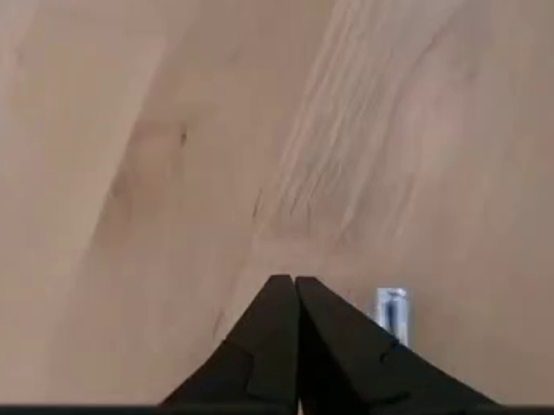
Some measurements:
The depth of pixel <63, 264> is 153 millimeters.
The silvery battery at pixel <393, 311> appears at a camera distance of 140 millimeters.
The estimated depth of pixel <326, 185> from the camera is 149 millimeters.
